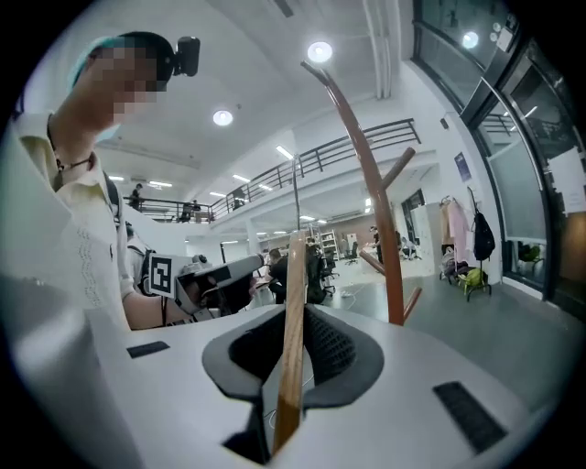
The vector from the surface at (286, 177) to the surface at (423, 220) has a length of 14 ft.
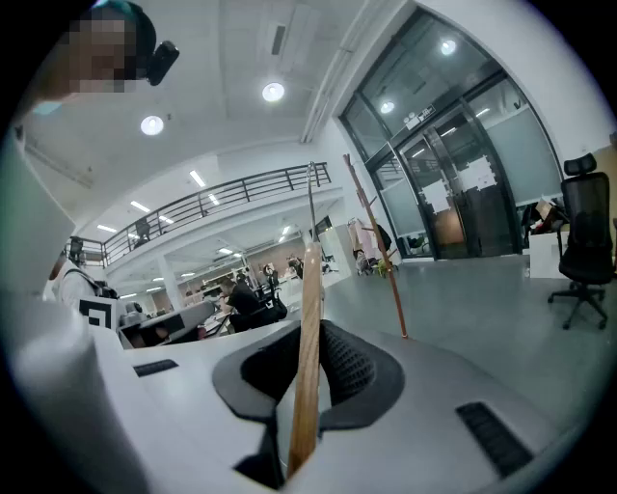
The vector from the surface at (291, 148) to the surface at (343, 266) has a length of 15 ft.
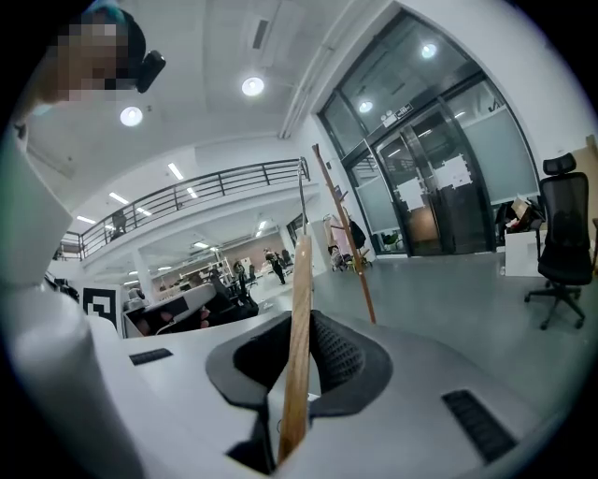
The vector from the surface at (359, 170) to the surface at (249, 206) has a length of 10 ft.
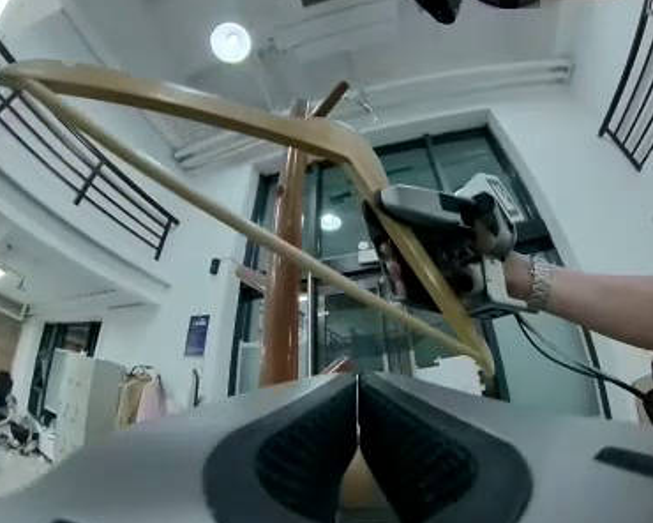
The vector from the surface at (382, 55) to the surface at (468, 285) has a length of 14 ft.
